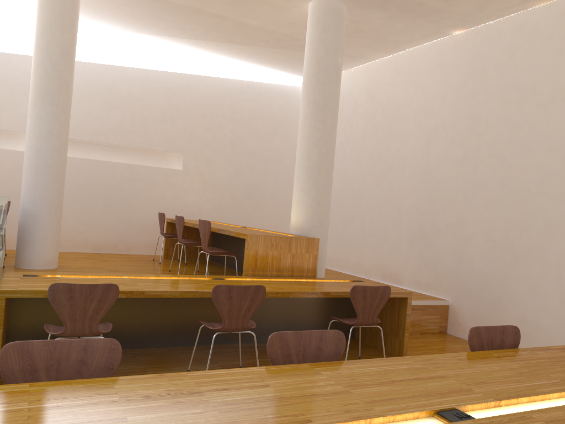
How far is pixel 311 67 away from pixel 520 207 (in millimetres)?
2581

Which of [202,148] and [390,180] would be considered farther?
[202,148]

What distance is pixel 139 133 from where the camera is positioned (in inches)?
296

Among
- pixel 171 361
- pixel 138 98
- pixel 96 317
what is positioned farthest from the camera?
pixel 138 98

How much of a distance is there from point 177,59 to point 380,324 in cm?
546

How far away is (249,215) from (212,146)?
4.34 ft

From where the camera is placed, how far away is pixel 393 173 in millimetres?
6618

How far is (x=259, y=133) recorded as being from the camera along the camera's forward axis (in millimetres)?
8423

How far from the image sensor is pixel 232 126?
8.19 metres

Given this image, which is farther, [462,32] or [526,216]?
[462,32]

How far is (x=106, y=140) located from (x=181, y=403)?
6512 mm

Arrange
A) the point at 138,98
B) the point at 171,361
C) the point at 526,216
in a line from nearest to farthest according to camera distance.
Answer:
the point at 171,361 < the point at 526,216 < the point at 138,98

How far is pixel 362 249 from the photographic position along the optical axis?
279 inches

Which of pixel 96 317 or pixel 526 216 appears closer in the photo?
pixel 96 317

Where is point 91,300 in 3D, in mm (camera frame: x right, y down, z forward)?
(-1116, 514, 2856)

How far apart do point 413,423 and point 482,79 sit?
476 centimetres

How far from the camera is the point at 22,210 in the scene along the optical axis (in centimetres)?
526

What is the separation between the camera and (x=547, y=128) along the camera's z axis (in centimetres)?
464

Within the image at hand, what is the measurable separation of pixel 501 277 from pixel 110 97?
19.2 ft

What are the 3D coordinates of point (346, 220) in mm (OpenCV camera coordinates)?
(988, 123, 7520)

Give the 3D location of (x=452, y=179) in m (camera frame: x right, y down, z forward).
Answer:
(1.97, -0.37, 5.66)

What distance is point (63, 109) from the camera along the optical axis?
5359mm

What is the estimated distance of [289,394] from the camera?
1.61 m
